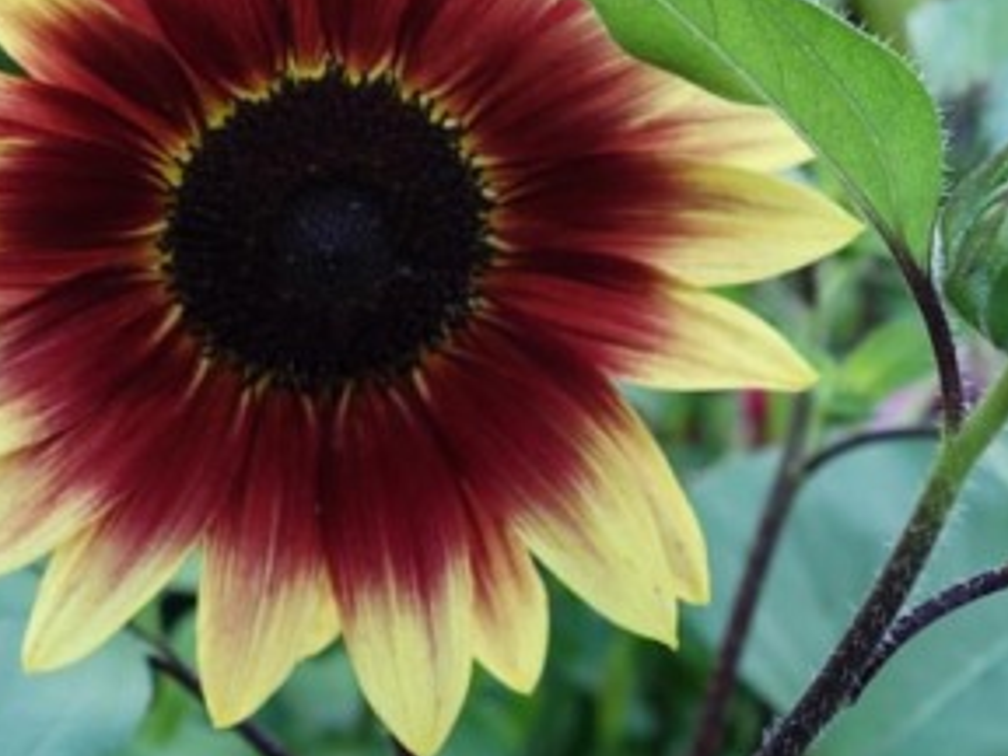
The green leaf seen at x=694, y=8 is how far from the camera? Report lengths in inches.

13.3 inches

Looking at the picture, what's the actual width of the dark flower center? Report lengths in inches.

1.5 inches

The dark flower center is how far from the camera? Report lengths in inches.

15.8 inches

